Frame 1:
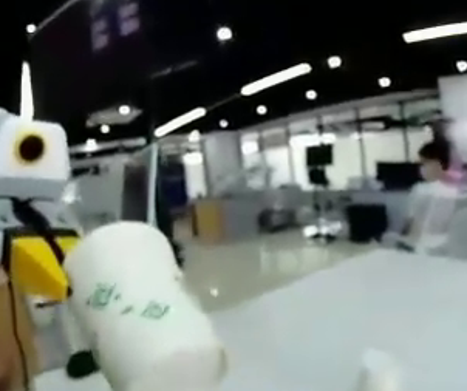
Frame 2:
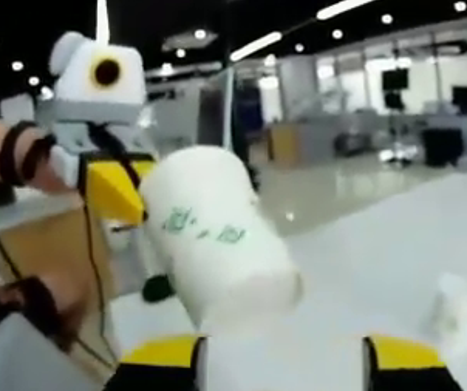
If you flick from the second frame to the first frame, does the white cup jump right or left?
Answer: left
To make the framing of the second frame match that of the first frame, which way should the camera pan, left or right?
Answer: right
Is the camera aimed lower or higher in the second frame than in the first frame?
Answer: lower
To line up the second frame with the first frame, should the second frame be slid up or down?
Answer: down
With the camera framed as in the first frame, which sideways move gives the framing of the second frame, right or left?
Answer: left
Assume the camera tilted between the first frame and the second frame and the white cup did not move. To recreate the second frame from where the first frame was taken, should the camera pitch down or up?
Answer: down
